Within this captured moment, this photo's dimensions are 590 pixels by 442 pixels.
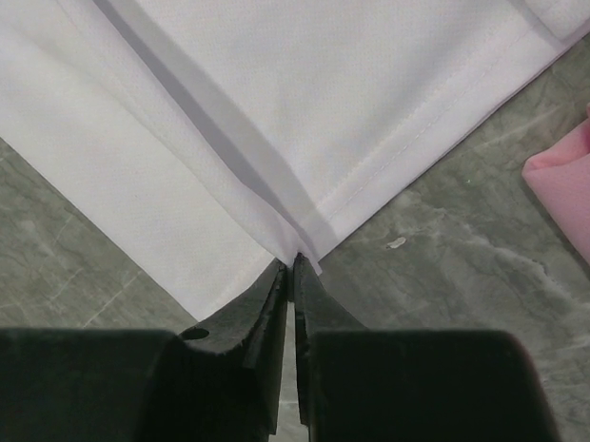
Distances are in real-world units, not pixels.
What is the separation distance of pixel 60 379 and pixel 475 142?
140 mm

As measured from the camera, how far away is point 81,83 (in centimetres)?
16.0

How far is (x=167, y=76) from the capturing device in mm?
150

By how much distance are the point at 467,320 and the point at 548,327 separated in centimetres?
3.2

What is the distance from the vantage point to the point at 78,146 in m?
0.171

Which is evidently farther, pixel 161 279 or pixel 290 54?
pixel 161 279

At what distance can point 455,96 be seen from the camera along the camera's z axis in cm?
13.0

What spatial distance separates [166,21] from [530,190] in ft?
0.498

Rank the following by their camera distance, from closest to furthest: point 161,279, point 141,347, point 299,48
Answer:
point 141,347 < point 299,48 < point 161,279

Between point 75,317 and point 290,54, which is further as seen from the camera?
point 75,317

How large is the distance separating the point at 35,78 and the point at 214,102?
0.083 m

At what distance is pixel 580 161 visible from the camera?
11.0 cm

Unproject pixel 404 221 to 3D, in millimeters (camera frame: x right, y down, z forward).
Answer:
(44, 0, 150)

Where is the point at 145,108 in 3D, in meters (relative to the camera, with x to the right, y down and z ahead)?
(-0.062, -0.047, 0.156)

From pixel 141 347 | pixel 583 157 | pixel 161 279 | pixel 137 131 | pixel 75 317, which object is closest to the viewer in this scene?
pixel 141 347

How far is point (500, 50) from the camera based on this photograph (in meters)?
0.123

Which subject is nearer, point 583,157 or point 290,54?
point 583,157

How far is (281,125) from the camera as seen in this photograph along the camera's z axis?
14.7 cm

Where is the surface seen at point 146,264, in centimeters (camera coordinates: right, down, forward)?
(-7.3, 2.1, 18.5)

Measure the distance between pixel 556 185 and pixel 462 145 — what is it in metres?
0.033

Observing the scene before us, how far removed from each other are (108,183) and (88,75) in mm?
47

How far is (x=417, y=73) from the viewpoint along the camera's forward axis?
0.131 metres

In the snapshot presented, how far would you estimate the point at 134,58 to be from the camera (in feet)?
0.492
